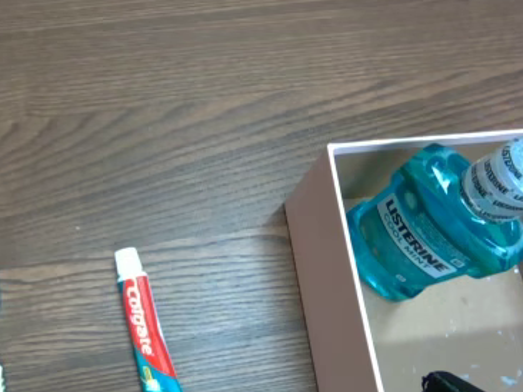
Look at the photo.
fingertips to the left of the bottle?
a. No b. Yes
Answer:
b
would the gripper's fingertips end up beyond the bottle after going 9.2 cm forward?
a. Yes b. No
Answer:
b
